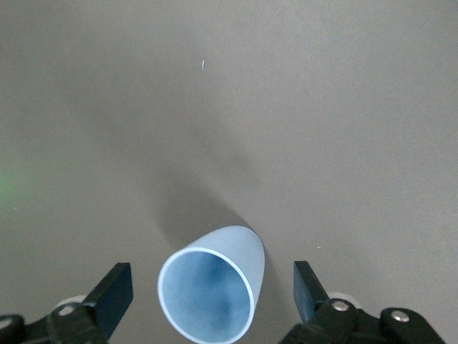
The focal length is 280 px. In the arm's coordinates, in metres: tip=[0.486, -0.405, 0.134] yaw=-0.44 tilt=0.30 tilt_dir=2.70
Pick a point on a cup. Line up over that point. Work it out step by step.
Cup: pixel (204, 313)
Where the gripper would land: (232, 255)
Gap right in the image: about -0.029 m
Gap up in the image: about -0.057 m
Image right, in the arm's axes = (cos(yaw), sin(yaw)) = (cos(-0.44), sin(-0.44)) = (0.905, -0.426)
Image up, in the arm's axes = (-sin(yaw), cos(yaw)) = (0.426, 0.905)
Move = gap right * image right + gap up * image up = -0.029 * (0.905, -0.426) + (-0.057) * (0.426, 0.905) = (-0.051, -0.039) m
Target = tip + move = (0.486, -0.405) + (-0.051, -0.039) = (0.435, -0.444) m
Distance to move = sqrt((-0.051)^2 + (-0.039)^2) = 0.064 m
Lined up before moving (within 0.02 m)? 0.064 >= 0.02, so no
